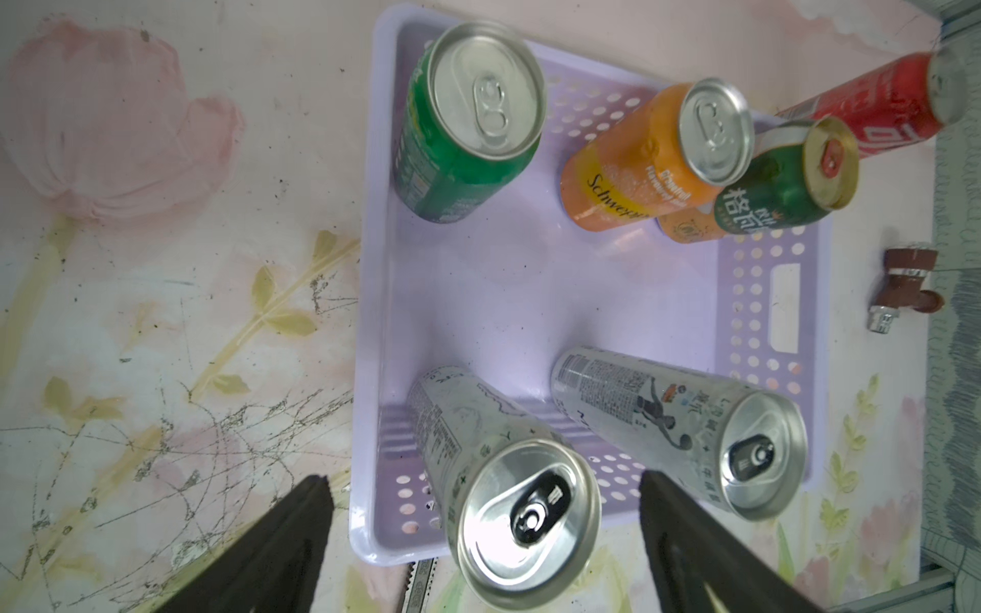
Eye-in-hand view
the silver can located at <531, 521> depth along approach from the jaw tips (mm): 11
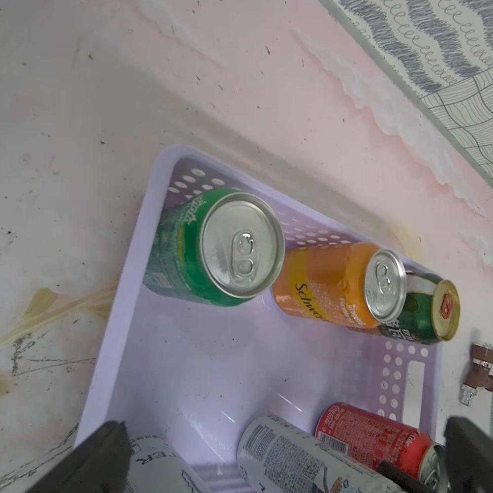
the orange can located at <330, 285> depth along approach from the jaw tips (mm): 160
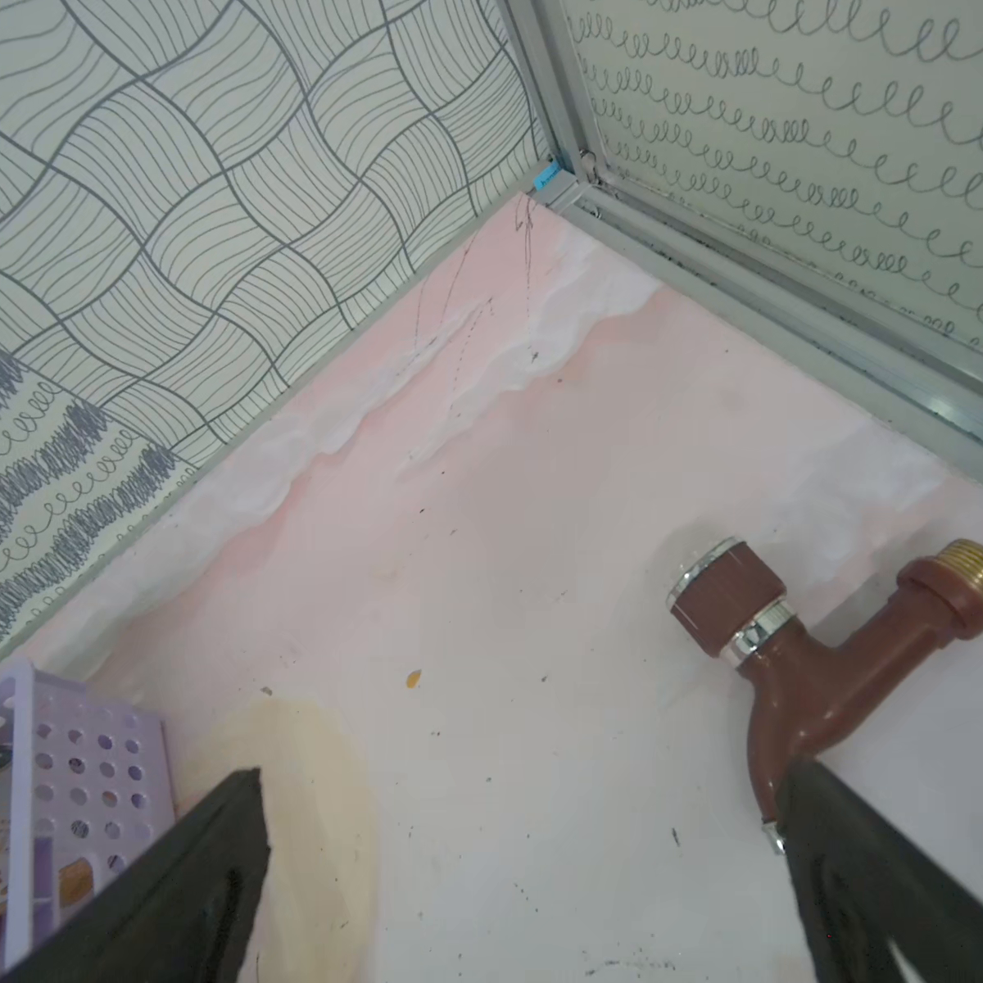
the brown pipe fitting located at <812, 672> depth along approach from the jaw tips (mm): 74
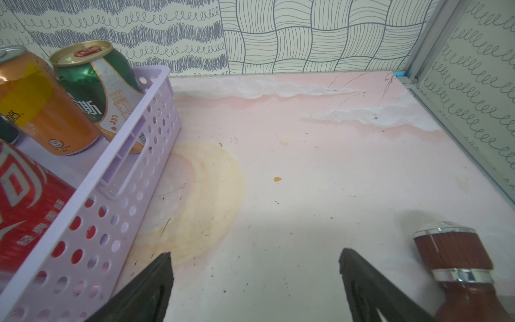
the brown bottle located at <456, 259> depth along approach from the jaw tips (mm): 22
